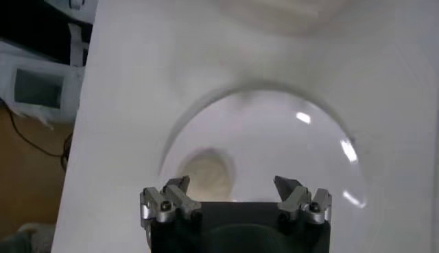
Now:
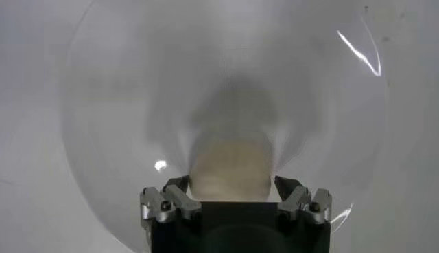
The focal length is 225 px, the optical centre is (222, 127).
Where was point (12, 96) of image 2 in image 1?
[125, 165]
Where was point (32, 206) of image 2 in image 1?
[123, 240]
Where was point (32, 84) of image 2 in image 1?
[138, 159]
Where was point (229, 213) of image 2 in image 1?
on the gripper
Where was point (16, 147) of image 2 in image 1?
[120, 199]
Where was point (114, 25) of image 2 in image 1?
[198, 130]
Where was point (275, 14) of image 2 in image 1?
[298, 130]
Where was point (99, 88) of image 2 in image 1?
[182, 168]
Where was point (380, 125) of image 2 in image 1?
[365, 210]
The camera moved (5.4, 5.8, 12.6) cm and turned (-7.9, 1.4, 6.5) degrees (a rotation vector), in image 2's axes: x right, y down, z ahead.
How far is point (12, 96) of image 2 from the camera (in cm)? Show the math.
Match in image 1: (125, 165)
Lens distortion: small
With the camera's turn undone = (125, 165) rotated by (7.9, -1.4, -6.5) degrees = (123, 145)
Shift in x = 123 − 12 = 111 px
Pixels from centre = 123 − 222 = -99 px
Depth = (focal length × move right − pixels from centre × move ahead) / shift = (225 × 5.4 − (-99) × 12.6) / 111 = (1215 − (-1247.4)) / 111 = 2462.4 / 111 = 22.2 cm
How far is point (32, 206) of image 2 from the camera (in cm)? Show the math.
Match in image 1: (123, 240)
Lens distortion: small
With the camera's turn undone = (123, 240) rotated by (7.9, -1.4, -6.5) degrees = (134, 214)
Shift in x = 134 − 32 = 102 px
Pixels from centre = 134 − 222 = -88 px
Depth = (focal length × move right − pixels from centre × move ahead) / shift = (225 × 5.4 − (-88) × 12.6) / 102 = (1215 − (-1108.8)) / 102 = 2323.8 / 102 = 22.8 cm
